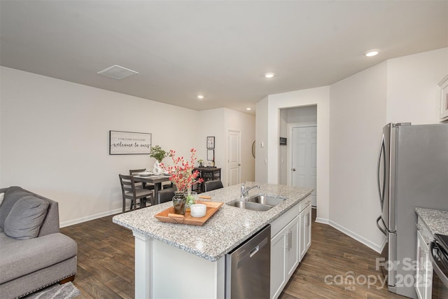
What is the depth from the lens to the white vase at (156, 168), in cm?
453.9
